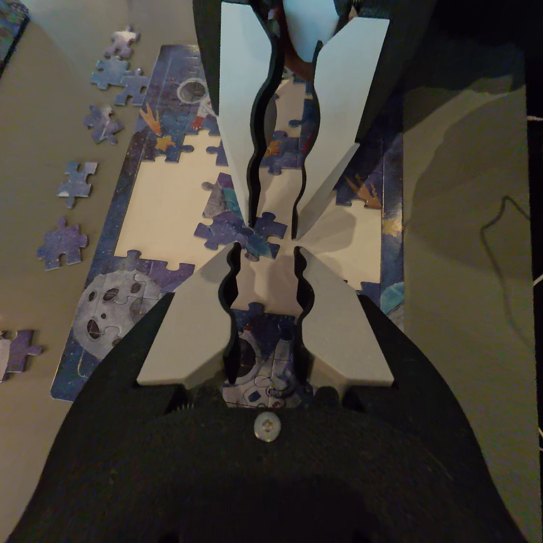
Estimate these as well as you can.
Prompt: Depth comparison between the spot at x=58, y=220 and the spot at x=239, y=187: which is farther?
Response: the spot at x=58, y=220

Prompt: Distance between the spot at x=474, y=331 and the spot at x=6, y=201 please
Response: 35.2 cm

Prompt: Please tell me the depth of the spot at x=6, y=201 as seen from the camera.
Response: 18.5 cm

Prompt: What depth would a depth sensor at the camera report for the spot at x=221, y=241?
Response: 16.2 cm

Prompt: How far away from the viewer does the spot at x=399, y=137 sit?
Response: 17.1 cm

